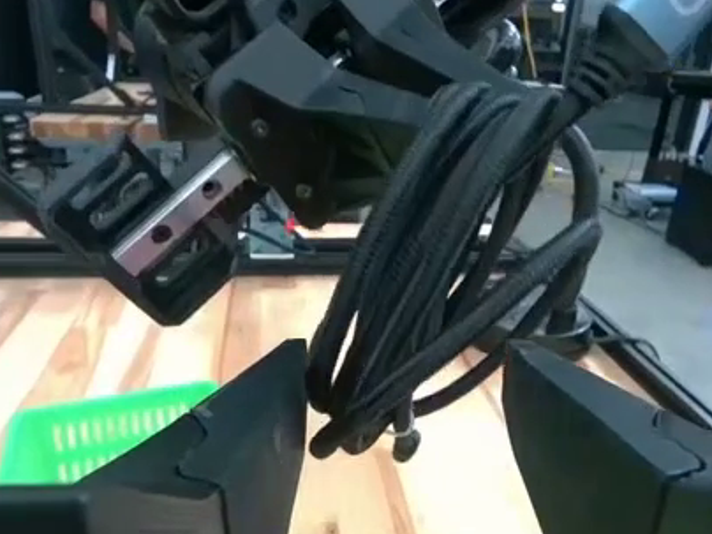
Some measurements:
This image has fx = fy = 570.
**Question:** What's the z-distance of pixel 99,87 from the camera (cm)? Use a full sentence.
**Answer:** The distance from the camera to pixel 99,87 is 180.0 centimetres.

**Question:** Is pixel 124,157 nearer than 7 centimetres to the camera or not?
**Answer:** No

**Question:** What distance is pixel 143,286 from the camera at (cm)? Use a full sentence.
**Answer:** In this image, the depth of pixel 143,286 is roughly 17.8 centimetres.

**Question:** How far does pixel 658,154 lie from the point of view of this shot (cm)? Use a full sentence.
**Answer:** Pixel 658,154 is at a depth of 379.6 centimetres.

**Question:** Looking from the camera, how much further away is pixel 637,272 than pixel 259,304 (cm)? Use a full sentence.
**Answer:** The range offset of pixel 637,272 beyond pixel 259,304 is 235.8 centimetres.

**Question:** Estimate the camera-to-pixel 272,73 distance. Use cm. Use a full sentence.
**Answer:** The distance from the camera to pixel 272,73 is 15.3 centimetres.

